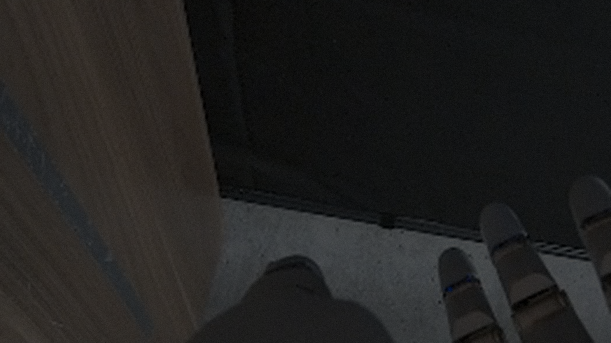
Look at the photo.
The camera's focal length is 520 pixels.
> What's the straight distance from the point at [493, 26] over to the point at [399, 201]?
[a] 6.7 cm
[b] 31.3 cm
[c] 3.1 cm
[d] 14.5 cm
b
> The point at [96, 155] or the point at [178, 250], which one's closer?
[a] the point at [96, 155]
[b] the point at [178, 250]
a
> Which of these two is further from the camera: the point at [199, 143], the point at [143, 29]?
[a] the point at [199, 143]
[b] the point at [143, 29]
a
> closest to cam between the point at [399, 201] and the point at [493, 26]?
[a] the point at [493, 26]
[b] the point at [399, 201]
a
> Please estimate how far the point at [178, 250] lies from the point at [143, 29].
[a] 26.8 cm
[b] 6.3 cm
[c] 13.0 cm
a
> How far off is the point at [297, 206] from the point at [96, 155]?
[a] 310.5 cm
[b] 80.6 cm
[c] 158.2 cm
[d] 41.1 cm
d
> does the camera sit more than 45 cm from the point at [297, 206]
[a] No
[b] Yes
b
